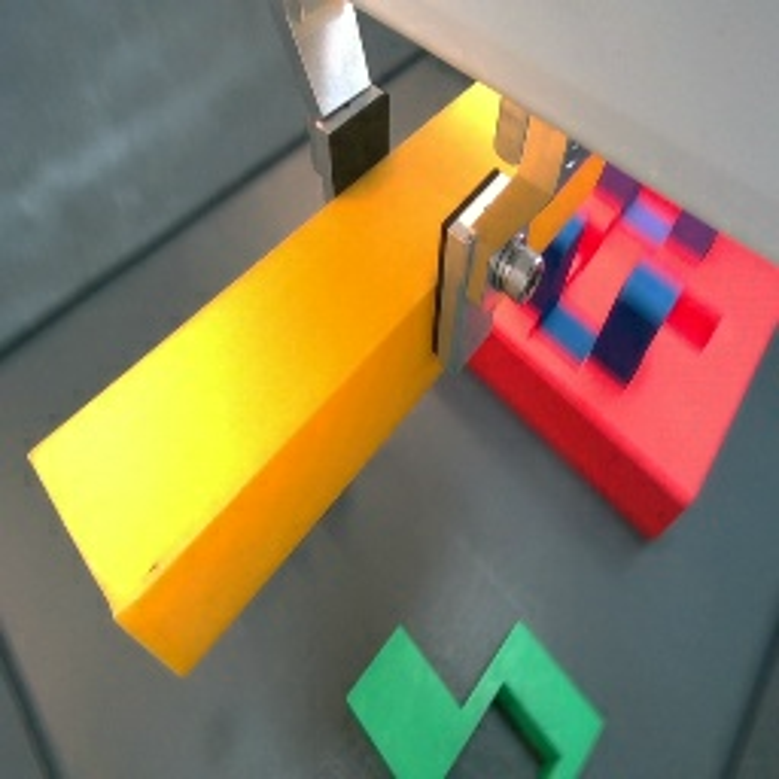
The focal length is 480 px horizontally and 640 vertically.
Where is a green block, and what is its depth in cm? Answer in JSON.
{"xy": [409, 716], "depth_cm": 26.8}
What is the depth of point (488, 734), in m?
0.292
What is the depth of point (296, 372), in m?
0.108
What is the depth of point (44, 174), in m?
0.410
